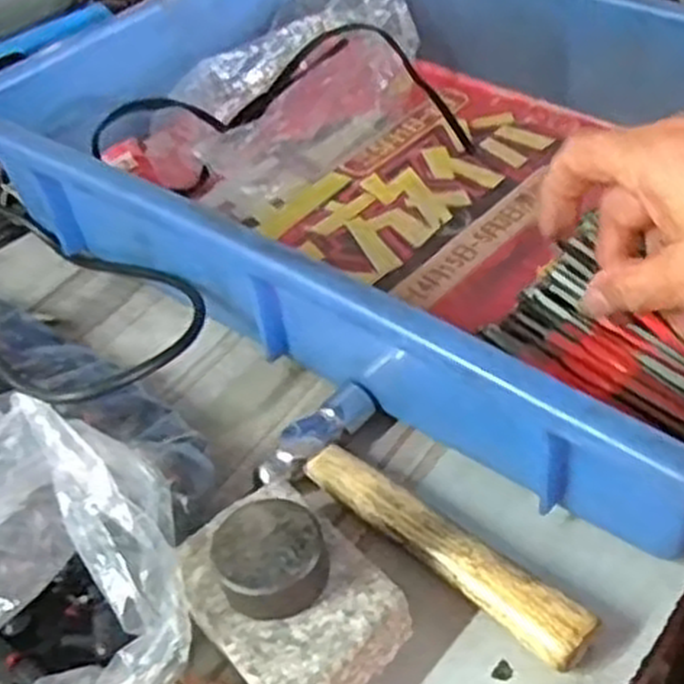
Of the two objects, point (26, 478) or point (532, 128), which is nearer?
point (26, 478)

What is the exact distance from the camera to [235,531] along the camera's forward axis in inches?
12.04

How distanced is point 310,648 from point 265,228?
10.84 inches

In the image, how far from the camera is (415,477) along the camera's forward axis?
0.376m

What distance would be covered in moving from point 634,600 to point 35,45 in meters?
0.468

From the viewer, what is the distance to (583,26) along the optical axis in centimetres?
52.3

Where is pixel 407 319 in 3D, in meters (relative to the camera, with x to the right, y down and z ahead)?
(0.025, -0.008, 0.329)

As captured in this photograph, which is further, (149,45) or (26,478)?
(149,45)

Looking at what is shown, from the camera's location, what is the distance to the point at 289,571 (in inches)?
11.43

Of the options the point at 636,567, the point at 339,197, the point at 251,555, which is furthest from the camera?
the point at 339,197

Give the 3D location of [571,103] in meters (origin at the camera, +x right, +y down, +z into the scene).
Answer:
(0.141, -0.144, 0.553)

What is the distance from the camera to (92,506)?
0.312 metres

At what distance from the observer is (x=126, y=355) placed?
1.500 feet

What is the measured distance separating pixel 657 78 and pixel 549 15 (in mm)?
74

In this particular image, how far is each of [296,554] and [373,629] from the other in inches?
1.47

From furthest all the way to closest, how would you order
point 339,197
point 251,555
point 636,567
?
1. point 339,197
2. point 636,567
3. point 251,555

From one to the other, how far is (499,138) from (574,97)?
0.169ft

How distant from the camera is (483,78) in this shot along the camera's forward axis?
1.942ft

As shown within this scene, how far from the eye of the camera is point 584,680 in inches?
11.83

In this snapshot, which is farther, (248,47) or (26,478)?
(248,47)

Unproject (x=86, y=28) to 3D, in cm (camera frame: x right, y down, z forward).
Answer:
(-15.4, -18.8, 57.5)

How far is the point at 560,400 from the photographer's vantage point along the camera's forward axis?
0.968ft

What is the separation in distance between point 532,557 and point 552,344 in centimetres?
9.1
